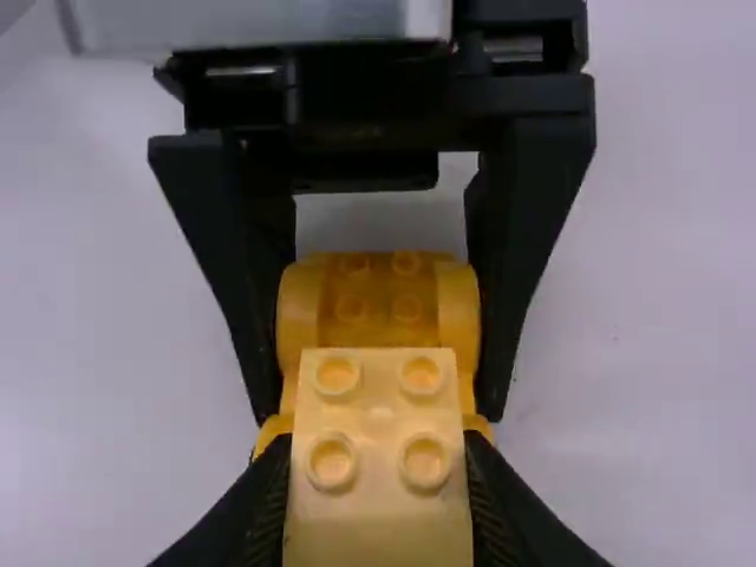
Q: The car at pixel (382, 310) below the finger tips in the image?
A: No.
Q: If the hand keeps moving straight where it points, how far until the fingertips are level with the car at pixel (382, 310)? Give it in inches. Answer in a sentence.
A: The forward distance from the fingertips along the gripper's pointing direction to the car at pixel (382, 310) is 1.6 in.
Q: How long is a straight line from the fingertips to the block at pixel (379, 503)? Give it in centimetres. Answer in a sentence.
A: The distance separating the block at pixel (379, 503) from the fingertips is 1.5 cm.
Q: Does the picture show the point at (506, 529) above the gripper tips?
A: No.
